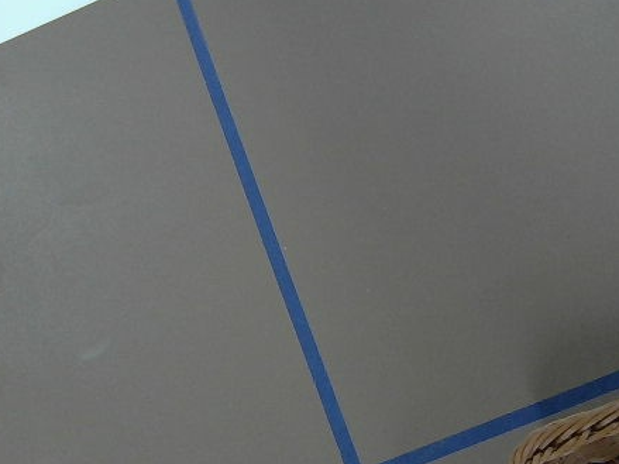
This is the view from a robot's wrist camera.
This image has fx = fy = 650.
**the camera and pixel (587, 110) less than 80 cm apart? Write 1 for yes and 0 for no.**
1

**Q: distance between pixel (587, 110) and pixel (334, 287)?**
Approximately 209 mm

